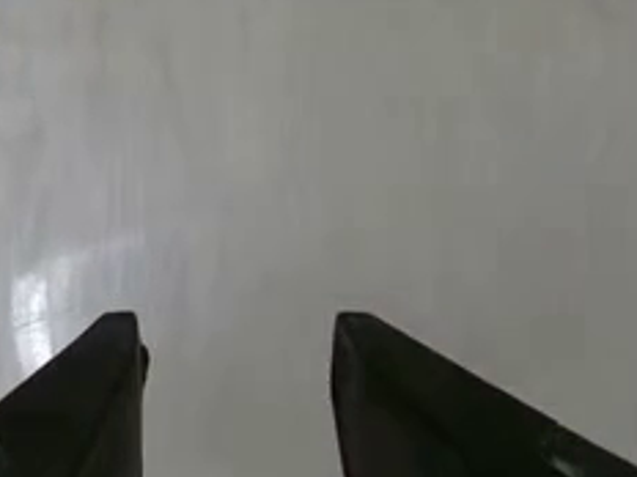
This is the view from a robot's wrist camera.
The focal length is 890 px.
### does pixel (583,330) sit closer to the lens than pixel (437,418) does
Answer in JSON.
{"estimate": false}

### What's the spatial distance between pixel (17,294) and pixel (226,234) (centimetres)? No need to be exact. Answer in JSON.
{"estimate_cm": 6}

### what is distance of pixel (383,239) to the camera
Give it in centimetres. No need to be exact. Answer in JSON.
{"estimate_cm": 24}

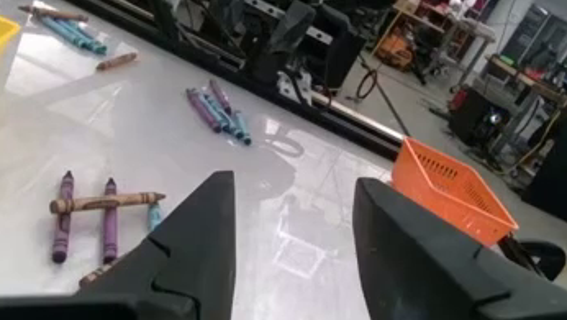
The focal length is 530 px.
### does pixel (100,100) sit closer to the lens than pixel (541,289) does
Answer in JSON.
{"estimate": false}

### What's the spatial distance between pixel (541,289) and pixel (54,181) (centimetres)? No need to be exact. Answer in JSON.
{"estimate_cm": 35}

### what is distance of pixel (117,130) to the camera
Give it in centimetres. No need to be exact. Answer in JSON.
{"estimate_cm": 46}

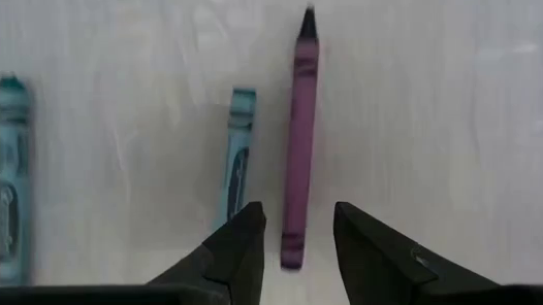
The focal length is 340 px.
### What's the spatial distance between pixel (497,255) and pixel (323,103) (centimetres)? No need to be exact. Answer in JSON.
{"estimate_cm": 9}

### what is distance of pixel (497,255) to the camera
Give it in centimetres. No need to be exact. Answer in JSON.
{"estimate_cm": 13}

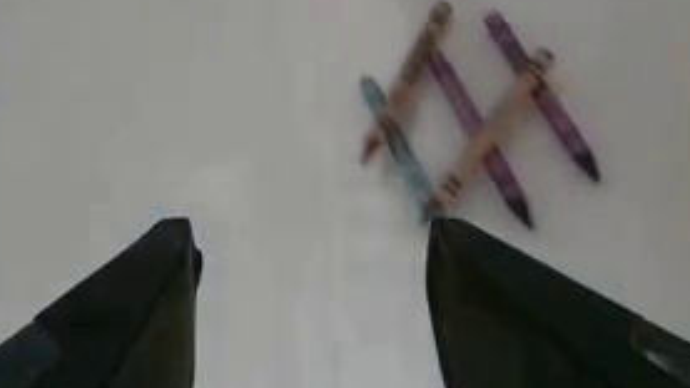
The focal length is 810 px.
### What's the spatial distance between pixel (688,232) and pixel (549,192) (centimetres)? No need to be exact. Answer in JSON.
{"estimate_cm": 5}

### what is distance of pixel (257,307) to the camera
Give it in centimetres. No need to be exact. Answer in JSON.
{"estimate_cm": 38}

